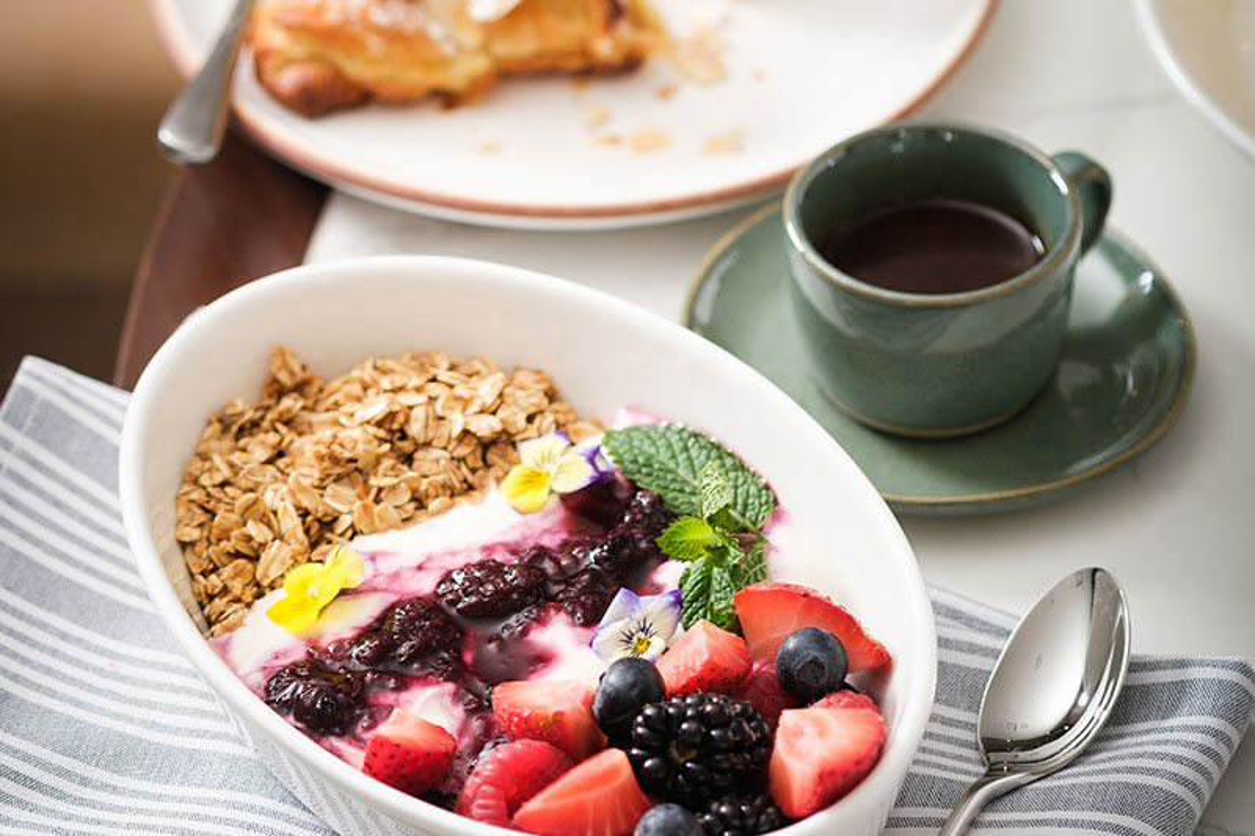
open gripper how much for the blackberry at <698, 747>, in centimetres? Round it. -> 3 cm.
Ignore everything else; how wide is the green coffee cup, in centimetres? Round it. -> 7 cm.
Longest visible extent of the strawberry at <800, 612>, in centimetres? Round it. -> 3 cm.
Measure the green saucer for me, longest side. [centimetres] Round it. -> 12 cm.
